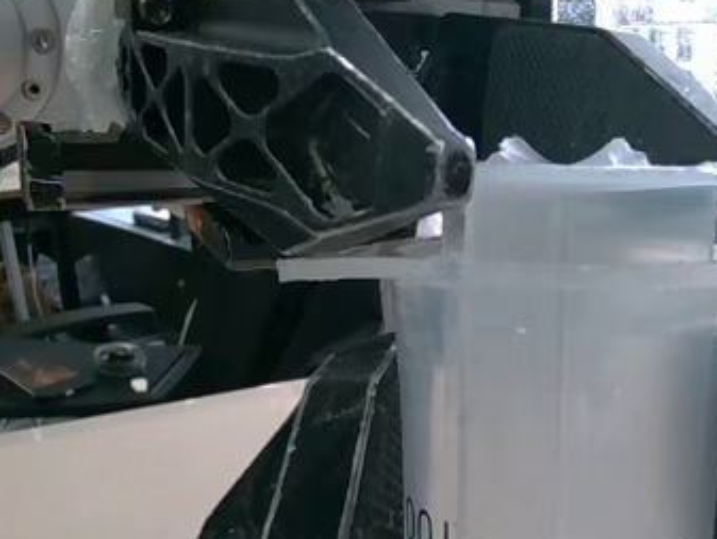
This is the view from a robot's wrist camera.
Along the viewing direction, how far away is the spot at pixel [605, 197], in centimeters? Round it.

Around 8 centimeters.

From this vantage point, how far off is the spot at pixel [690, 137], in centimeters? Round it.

I'd estimate 9 centimeters.

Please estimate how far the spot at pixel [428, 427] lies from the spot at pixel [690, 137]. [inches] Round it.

Close to 2 inches.

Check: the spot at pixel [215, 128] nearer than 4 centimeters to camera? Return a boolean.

false

